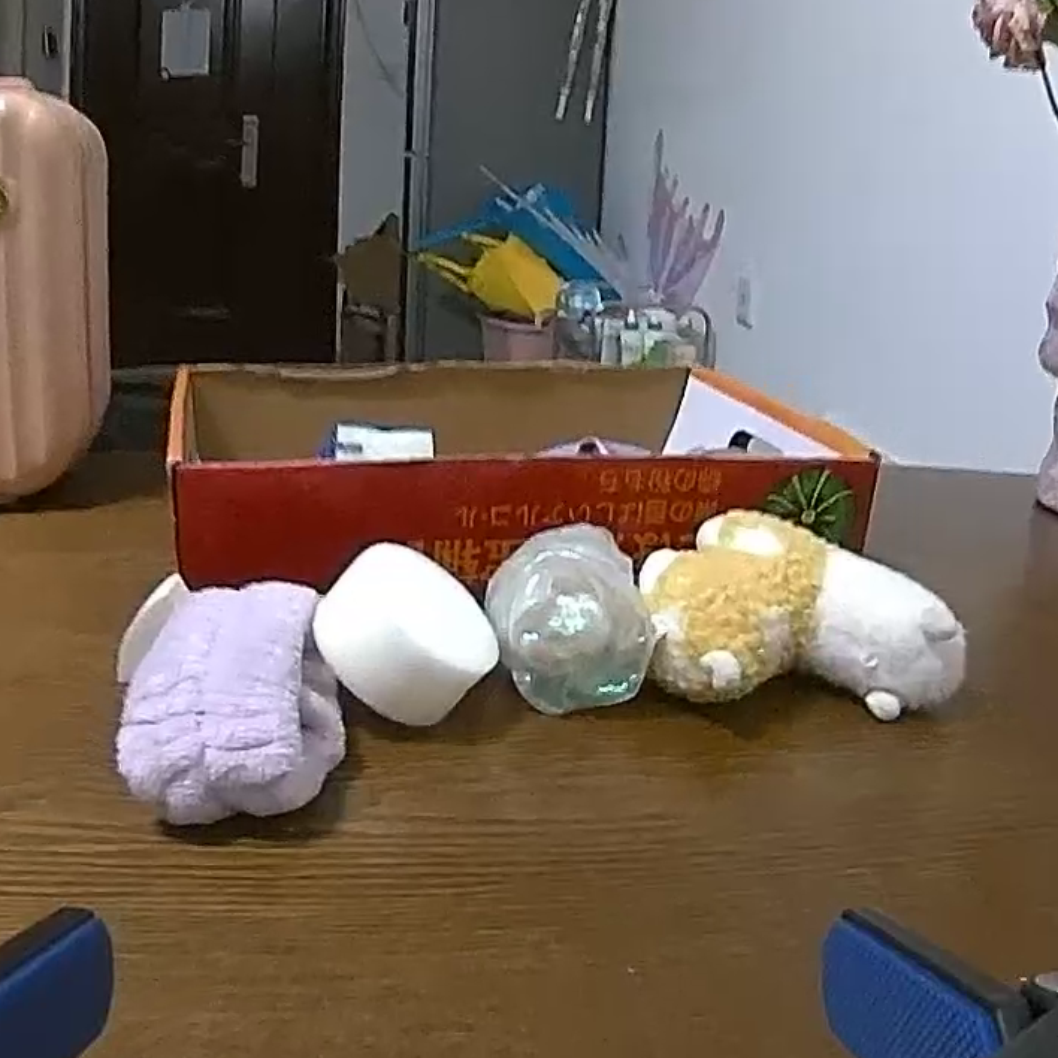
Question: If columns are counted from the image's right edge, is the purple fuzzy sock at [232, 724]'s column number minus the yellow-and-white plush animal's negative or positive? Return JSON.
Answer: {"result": "positive"}

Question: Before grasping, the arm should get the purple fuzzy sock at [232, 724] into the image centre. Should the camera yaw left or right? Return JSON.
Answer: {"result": "left"}

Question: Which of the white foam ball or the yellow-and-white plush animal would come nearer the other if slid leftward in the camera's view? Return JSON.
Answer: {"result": "the yellow-and-white plush animal"}

